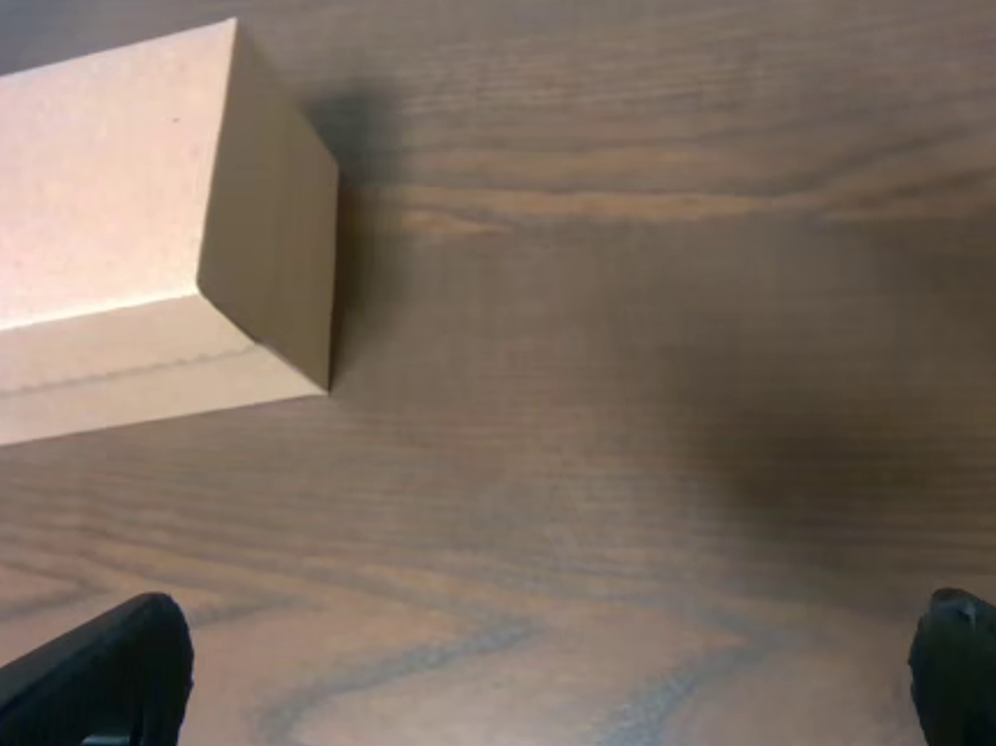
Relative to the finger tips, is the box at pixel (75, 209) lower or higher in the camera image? Higher.
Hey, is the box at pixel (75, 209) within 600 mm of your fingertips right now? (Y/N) Y.
